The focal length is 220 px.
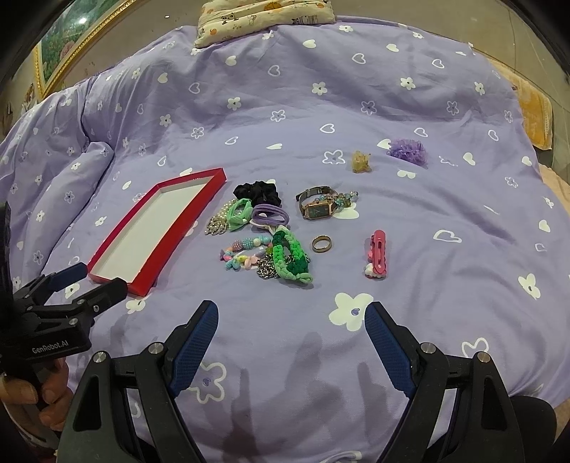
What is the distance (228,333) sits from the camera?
7.08 inches

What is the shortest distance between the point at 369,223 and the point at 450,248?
0.352 feet

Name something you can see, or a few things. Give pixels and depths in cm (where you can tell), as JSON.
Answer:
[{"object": "plain ring", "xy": [321, 244]}, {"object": "metal chain", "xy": [267, 271]}, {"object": "lilac hair tie", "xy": [270, 214]}, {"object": "light green hair tie", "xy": [238, 214]}, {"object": "pink hair clip", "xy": [377, 254], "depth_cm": 21.6}, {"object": "wristwatch", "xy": [315, 210], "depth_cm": 28.7}]

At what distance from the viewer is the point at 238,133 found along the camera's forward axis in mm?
525

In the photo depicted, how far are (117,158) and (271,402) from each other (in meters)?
0.955

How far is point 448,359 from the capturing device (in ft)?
0.201

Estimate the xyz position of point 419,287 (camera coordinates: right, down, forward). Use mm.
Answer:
(125, 41, 182)

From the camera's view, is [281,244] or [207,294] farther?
[281,244]

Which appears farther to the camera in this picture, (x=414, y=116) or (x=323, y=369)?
(x=414, y=116)

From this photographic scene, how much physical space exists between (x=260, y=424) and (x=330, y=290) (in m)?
0.134

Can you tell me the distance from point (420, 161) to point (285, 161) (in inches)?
10.39

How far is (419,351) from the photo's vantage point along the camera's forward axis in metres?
0.068

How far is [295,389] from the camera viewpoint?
138 mm

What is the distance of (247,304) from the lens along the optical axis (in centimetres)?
20.5

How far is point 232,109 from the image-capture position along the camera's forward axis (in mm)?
535

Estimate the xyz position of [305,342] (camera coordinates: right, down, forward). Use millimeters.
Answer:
(13, 79, 164)

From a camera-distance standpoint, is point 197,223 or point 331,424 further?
point 197,223

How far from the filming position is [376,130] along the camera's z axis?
0.441 m
